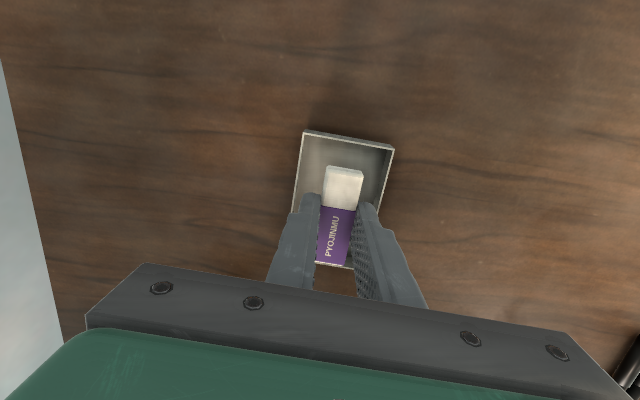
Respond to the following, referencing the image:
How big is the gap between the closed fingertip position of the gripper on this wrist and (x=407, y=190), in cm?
6.2

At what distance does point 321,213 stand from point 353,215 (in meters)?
0.019

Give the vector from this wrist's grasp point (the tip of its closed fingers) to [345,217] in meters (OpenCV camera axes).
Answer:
(0.006, 0.001, -0.009)

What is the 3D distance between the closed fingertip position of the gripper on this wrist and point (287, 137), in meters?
0.063

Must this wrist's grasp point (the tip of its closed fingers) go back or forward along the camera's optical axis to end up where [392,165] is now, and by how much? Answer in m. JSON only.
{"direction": "forward", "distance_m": 0.020}

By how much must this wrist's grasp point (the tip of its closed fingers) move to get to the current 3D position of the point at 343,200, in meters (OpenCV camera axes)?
(0.004, -0.009, -0.012)

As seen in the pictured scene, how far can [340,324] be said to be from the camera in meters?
0.065

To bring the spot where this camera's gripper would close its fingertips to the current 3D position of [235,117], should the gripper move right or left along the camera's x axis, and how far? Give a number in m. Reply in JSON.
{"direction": "left", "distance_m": 0.067}

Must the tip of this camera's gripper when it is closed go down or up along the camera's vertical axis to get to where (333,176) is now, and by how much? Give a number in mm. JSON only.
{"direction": "up", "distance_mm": 23}

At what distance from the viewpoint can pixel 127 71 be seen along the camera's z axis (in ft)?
0.623

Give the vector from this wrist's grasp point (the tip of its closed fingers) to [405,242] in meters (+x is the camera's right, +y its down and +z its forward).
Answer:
(0.056, 0.023, 0.041)

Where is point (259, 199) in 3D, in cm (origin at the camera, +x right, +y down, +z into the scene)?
(-4.5, 0.0, 21.7)

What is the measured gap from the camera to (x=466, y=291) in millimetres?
239

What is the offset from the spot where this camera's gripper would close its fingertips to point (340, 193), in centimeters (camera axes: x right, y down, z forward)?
(0.2, -1.3, -1.4)

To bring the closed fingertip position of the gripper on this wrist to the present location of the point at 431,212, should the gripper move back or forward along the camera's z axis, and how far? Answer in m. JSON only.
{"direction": "forward", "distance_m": 0.031}

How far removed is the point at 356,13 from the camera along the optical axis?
0.572 feet

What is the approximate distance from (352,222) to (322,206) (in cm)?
2.1

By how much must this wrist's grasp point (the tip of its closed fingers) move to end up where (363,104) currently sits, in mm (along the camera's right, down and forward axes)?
(19, -72, 7)

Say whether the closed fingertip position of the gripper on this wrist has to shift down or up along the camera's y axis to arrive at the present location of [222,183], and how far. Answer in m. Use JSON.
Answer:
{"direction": "up", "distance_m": 0.021}

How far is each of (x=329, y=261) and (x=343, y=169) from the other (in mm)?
59
